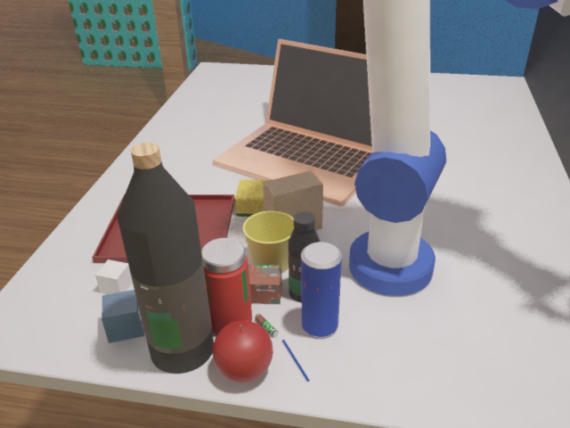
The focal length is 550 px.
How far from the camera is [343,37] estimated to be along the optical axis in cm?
260.1

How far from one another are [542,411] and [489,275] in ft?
0.809

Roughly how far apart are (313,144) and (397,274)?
0.471 m

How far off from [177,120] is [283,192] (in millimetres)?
553

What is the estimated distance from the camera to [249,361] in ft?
2.214

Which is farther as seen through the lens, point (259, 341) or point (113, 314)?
point (113, 314)

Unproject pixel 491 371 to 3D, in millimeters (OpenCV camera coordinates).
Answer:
(269, 205, 721)

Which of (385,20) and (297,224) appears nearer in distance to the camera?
(385,20)

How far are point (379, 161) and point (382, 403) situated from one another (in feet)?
1.007

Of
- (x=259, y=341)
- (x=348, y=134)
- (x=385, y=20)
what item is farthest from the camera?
(x=348, y=134)

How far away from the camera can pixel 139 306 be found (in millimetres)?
682

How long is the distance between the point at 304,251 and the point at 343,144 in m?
0.545

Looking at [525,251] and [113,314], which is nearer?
[113,314]

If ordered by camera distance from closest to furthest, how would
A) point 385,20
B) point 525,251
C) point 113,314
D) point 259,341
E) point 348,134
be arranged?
point 385,20
point 259,341
point 113,314
point 525,251
point 348,134

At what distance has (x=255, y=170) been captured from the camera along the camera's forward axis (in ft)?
3.706

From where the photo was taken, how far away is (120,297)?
0.779 m

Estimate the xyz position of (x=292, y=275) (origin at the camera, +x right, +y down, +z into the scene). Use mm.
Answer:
(11, 91, 810)

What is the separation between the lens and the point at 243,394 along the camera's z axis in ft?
2.296

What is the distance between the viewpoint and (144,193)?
0.589m

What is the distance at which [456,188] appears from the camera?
3.548 ft

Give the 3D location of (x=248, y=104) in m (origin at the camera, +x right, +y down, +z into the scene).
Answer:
(-0.095, -0.282, 1.427)

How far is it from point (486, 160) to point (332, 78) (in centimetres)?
37.2

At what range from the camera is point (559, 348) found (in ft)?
2.462
